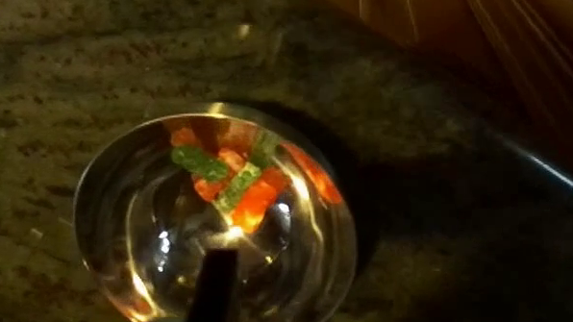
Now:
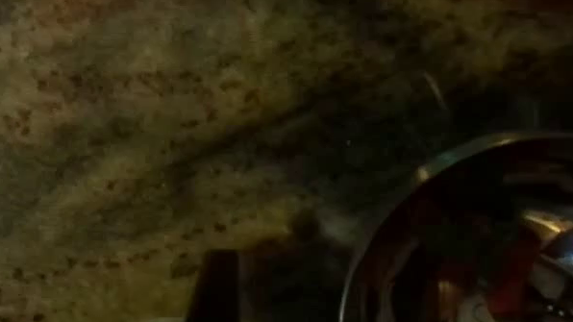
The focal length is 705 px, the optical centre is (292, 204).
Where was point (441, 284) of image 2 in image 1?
[179, 199]
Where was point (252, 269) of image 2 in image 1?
[58, 139]
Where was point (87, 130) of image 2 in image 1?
out of view
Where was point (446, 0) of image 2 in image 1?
out of view
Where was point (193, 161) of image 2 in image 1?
[25, 44]
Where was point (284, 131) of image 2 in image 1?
[99, 44]
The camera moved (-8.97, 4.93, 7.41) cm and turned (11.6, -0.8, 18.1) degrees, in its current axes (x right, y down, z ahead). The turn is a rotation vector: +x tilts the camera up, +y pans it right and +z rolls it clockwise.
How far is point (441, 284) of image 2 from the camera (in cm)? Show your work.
Same point in image 1: (179, 199)
Lens distortion: small
With the camera's turn undone = (179, 199) rotated by (-11.6, 0.8, -18.1) degrees = (213, 376)
Parallax in x = 213 - 441 = -228 px
Pixels from centre = 213 - 292 = -79 px
Depth = (focal length × move right - pixels from centre × move ahead) / parallax = (705 × (-8.97) - (-79) × 7.41) / (-228) = (-6323.85 - (-585.39)) / (-228) = -5738.46 / (-228) = 25.2 cm
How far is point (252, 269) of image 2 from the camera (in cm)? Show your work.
Same point in image 1: (58, 139)
Lens distortion: small
With the camera's turn undone = (58, 139) rotated by (-11.6, 0.8, -18.1) degrees = (80, 355)
Parallax in x = 80 - 252 = -172 px
Pixels from centre = 80 - 292 = -212 px
Depth = (focal length × move right - pixels from centre × move ahead) / parallax = (705 × (-8.97) - (-212) × 7.41) / (-172) = (-6323.85 - (-1570.92)) / (-172) = -4752.93 / (-172) = 27.6 cm
